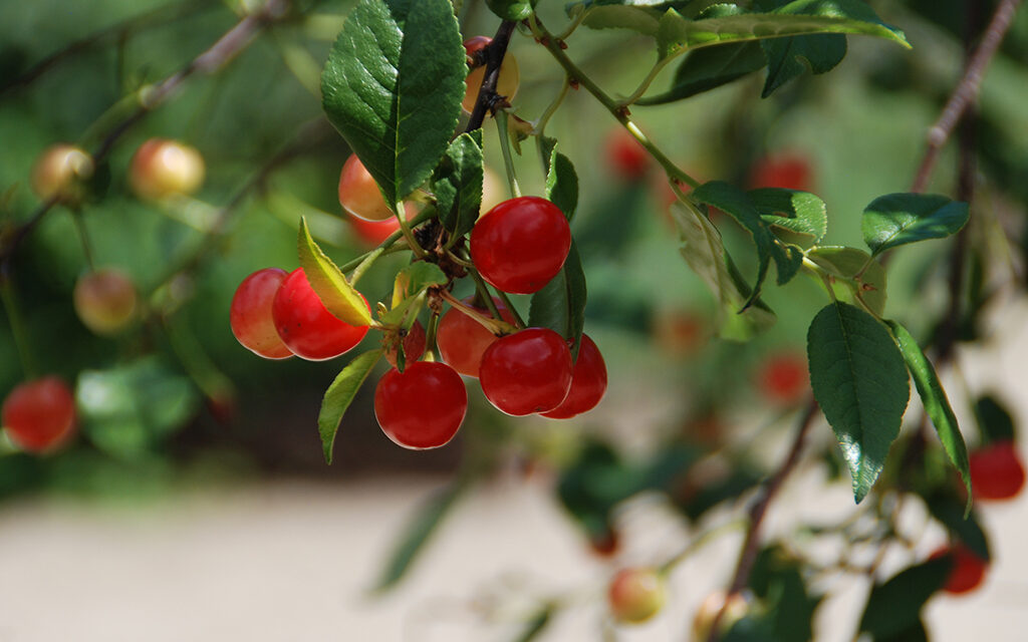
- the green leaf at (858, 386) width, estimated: 0.019 metres
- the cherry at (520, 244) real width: 0.019 metres
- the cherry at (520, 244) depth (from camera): 0.262 metres
